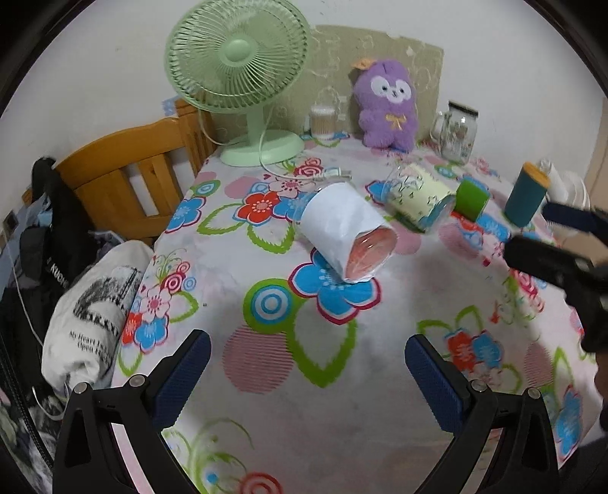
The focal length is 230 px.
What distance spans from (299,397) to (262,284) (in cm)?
11.0

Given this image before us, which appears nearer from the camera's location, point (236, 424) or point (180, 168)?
point (236, 424)

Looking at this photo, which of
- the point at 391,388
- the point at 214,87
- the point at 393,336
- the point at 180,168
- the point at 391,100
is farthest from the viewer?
the point at 180,168

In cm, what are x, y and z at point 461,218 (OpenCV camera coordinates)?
(22.6, -6.8, 28.1)

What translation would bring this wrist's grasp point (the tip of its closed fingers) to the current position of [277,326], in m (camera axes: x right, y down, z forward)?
(-0.024, 0.016, 0.059)

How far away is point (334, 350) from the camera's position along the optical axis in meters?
0.175

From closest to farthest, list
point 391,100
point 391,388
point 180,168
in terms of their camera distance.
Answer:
point 391,388 < point 391,100 < point 180,168

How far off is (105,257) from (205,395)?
514 mm

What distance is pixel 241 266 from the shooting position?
0.234 metres

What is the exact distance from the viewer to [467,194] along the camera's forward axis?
25.9cm

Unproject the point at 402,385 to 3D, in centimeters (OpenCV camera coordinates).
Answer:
(7.4, 9.3, 15.1)

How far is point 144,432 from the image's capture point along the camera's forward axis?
4.1 cm

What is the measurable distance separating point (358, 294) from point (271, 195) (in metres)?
0.192

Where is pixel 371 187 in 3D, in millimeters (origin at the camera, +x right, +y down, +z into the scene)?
(98, -116, 327)

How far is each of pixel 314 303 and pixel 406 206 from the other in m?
0.153

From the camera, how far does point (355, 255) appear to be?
7.18 inches

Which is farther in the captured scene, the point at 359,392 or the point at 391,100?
the point at 391,100

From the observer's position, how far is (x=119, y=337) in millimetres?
284

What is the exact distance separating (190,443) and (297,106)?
60.3 cm

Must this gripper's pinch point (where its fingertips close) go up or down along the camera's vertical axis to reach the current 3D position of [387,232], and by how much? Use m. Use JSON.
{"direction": "up", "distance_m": 0.062}

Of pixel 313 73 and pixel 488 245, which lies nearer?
pixel 488 245

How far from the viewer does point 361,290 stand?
0.211 m

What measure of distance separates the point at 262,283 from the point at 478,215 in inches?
11.83

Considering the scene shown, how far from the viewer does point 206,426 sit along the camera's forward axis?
0.132 metres

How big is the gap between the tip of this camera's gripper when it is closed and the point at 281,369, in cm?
6.0

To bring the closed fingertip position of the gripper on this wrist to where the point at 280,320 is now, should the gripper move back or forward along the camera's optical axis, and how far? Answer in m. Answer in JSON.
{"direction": "forward", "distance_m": 0.063}

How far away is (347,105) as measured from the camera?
449mm
